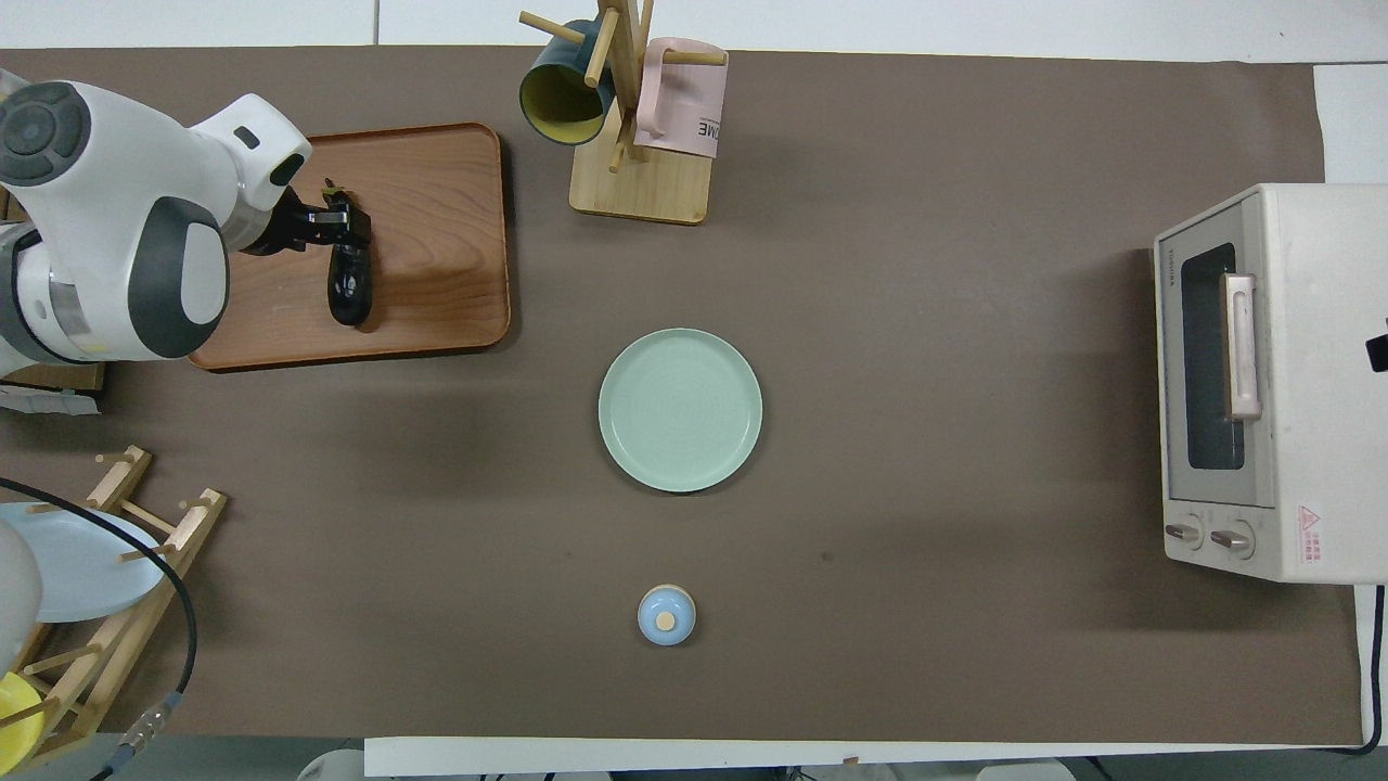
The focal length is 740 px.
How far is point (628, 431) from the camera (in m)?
0.848
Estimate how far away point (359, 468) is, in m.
0.839
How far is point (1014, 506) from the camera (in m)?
0.842
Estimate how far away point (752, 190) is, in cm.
87.8
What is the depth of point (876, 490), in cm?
84.4
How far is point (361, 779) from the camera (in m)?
0.881
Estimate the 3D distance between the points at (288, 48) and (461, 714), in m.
0.801
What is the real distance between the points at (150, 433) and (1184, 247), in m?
1.163
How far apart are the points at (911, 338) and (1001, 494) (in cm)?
20.3
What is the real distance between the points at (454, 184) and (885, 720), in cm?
78.0
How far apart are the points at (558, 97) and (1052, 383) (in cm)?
62.4
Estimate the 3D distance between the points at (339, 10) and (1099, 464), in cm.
103.7
